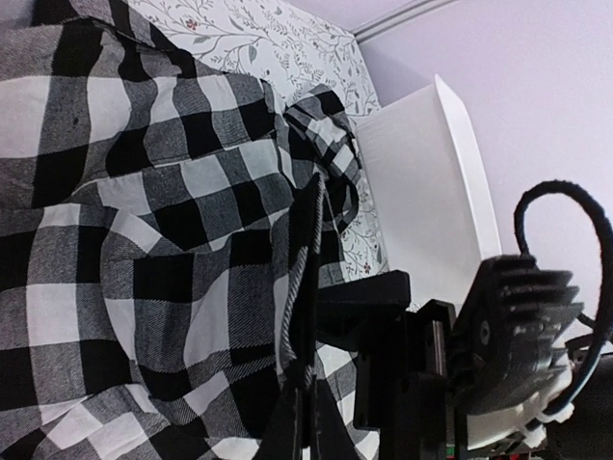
Is the gap between the camera and the spot at (x=487, y=325) smaller than 2 inches? (yes/no)
Answer: no
Please report the distance between the lens and the spot at (x=365, y=16). I need it in inches. Just the number.
Answer: 23.8
What's the camera depth reading for the spot at (x=188, y=385)? I need it in inches. Just the number.
Answer: 7.4
Check which of the spot at (x=79, y=436) and the spot at (x=259, y=15) is farther from the camera.
Answer: spot at (x=259, y=15)
Depth check: which is nearer the camera, the spot at (x=395, y=55) or the spot at (x=48, y=239)?
Answer: spot at (x=48, y=239)
